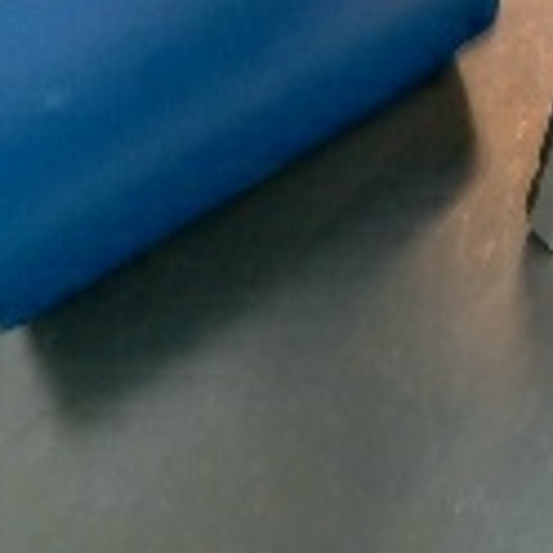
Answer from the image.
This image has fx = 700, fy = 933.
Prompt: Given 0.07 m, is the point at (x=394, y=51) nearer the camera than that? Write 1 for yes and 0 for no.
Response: 0

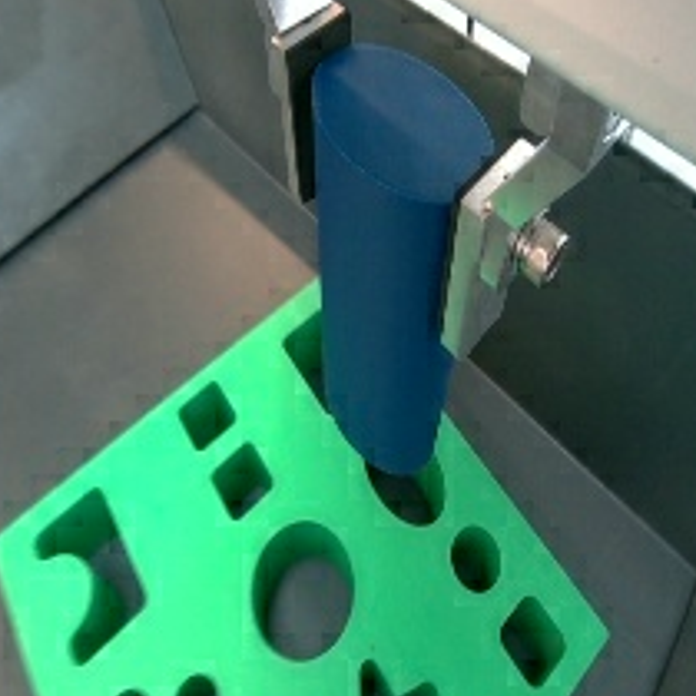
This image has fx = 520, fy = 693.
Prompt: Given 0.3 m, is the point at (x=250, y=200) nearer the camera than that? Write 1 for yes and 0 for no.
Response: 0

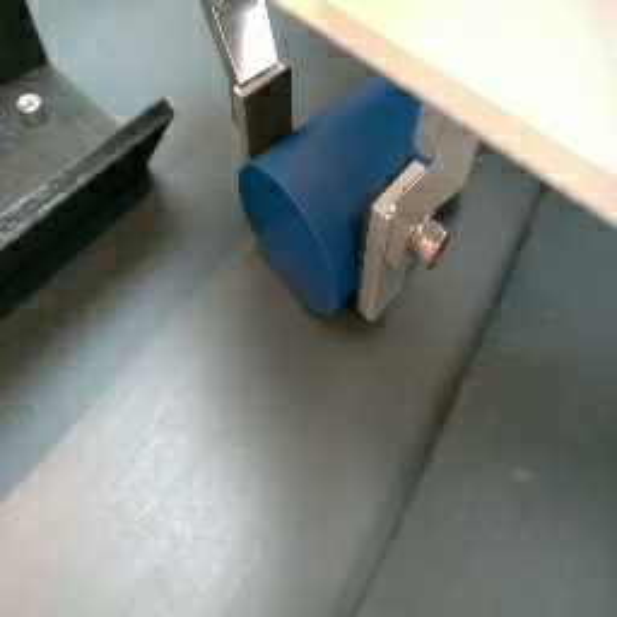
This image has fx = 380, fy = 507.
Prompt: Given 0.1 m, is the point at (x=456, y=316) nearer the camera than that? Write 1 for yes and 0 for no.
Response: 0

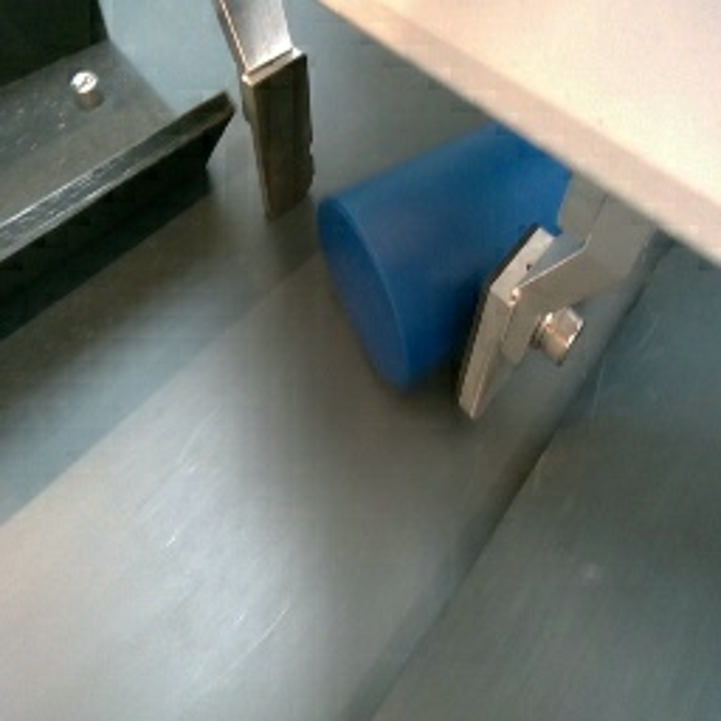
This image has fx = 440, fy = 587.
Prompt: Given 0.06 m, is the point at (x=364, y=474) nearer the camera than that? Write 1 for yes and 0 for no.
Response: 0

